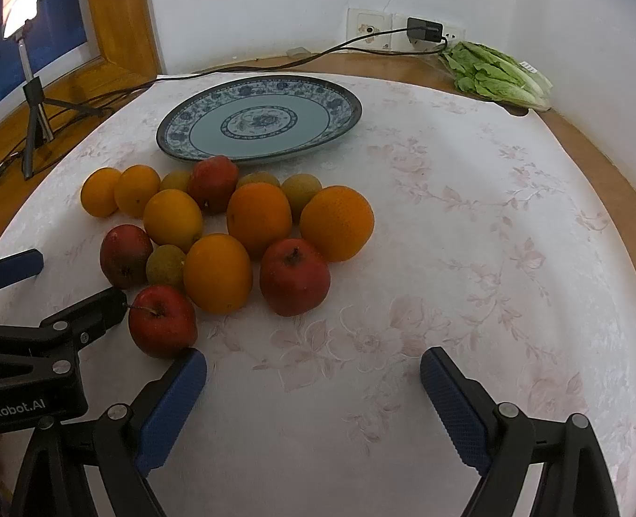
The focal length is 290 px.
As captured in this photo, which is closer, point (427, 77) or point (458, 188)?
point (458, 188)

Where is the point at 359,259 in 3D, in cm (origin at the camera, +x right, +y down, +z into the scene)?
(2.1, 0.0, 14.8)

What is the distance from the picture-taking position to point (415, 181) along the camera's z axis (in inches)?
7.44

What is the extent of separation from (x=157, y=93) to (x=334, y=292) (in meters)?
0.389

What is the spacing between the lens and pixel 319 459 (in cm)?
9.1

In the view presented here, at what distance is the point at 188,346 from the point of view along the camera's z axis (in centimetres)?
10.5

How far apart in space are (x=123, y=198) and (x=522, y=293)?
0.247 metres

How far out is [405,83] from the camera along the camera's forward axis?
0.325m

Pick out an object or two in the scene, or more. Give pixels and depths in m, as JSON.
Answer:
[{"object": "empty blue-patterned plate", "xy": [174, 135], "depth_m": 0.210}]

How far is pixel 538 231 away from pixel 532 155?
0.125 metres

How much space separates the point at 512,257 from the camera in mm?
150

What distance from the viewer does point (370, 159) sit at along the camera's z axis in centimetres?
20.3

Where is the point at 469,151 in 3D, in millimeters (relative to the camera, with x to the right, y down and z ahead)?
(134, -96, 219)

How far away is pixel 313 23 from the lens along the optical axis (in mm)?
383

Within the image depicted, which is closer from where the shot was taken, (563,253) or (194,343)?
(194,343)

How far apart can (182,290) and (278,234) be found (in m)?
0.052

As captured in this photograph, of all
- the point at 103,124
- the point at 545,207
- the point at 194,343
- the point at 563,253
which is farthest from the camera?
the point at 103,124

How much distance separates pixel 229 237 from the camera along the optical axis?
0.123 meters
